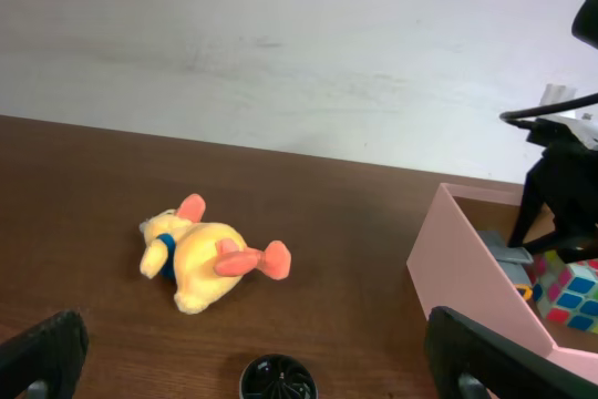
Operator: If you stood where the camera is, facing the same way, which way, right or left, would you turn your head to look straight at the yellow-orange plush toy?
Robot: left
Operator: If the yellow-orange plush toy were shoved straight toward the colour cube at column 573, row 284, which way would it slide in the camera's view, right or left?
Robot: right
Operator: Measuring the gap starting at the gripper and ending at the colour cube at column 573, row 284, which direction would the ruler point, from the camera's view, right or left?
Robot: right
